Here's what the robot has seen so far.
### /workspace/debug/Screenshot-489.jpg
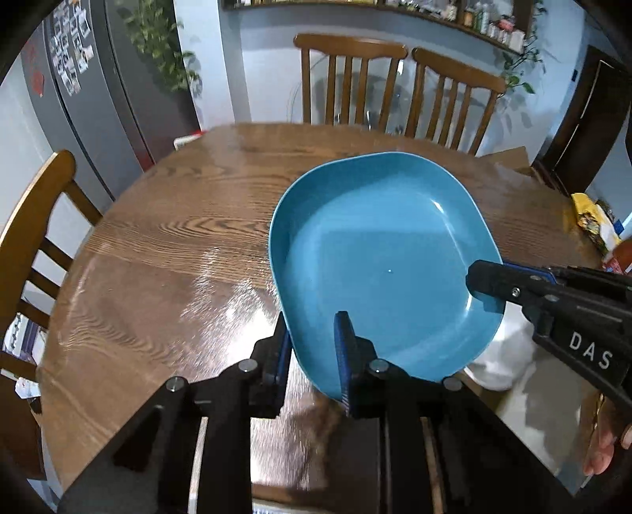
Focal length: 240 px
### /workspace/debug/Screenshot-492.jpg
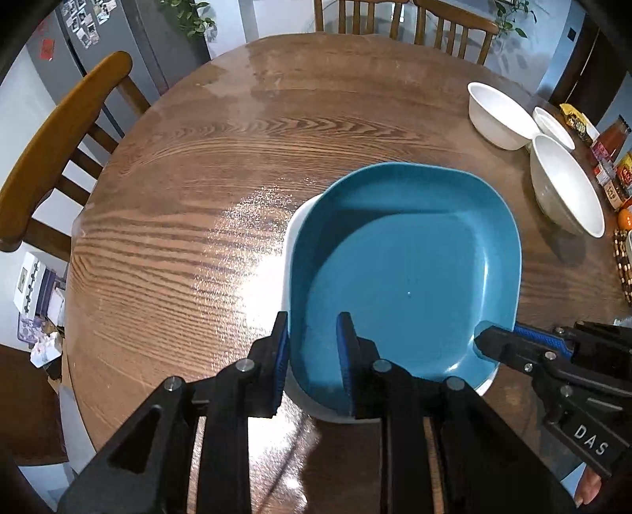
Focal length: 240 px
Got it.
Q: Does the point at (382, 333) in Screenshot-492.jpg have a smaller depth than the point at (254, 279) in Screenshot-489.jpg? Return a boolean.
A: True
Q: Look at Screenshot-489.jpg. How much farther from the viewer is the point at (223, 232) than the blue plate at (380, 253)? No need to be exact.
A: 5 inches.
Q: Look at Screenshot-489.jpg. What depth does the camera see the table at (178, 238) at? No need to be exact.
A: 11 inches.
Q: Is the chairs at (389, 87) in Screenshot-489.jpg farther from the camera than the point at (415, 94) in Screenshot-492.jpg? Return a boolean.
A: True
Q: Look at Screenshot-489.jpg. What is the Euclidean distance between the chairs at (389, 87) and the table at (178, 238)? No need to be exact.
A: 37 inches.
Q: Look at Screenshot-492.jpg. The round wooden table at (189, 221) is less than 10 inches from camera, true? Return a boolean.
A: True
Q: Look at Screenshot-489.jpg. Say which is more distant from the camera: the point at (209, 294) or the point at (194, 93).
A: The point at (194, 93).
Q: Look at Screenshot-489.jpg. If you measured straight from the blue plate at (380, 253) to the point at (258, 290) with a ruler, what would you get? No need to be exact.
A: 6 inches.
